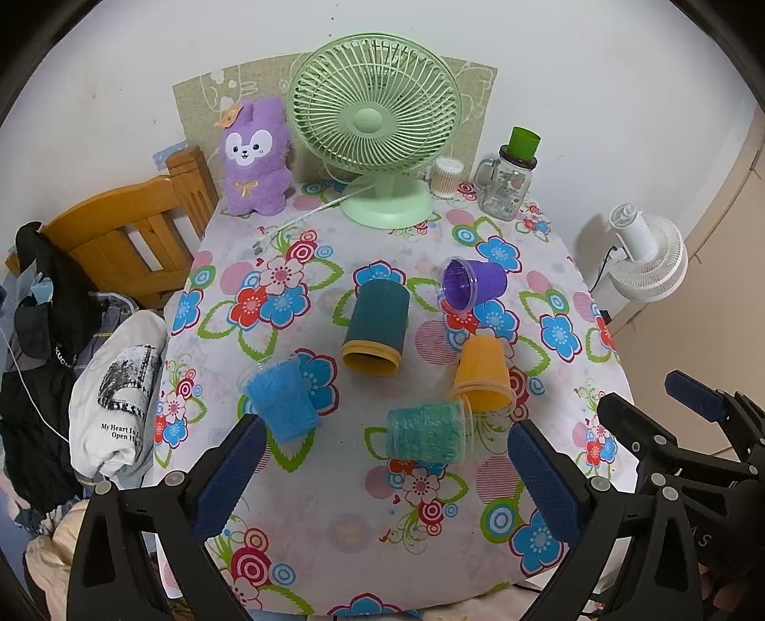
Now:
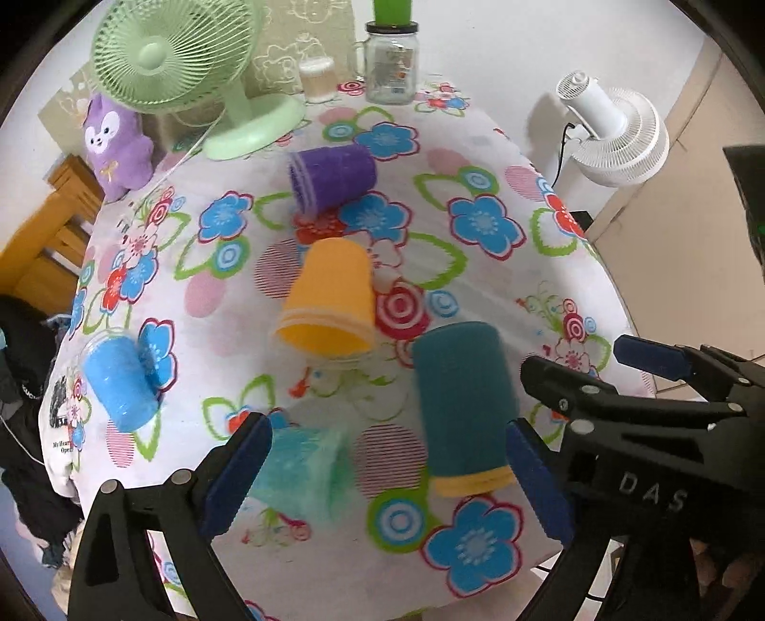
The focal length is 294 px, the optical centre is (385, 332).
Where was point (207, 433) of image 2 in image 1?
[368, 454]
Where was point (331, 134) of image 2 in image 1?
[459, 236]
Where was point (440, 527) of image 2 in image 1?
[522, 525]
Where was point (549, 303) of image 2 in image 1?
[591, 393]
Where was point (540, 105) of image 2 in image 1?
[592, 223]
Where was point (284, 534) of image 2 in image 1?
[420, 531]
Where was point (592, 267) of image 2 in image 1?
[618, 371]
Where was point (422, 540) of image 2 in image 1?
[511, 534]
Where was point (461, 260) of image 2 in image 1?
[546, 359]
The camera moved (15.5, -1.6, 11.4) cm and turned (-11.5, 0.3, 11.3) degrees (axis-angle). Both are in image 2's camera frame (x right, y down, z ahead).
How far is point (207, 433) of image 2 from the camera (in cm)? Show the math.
In image 1: (368, 454)
Lens distortion: too large to triangulate
Estimated depth ≈ 21.3 cm
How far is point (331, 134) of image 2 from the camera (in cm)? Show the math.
In image 1: (459, 236)
Lens distortion: too large to triangulate
Estimated depth ≈ 32.7 cm
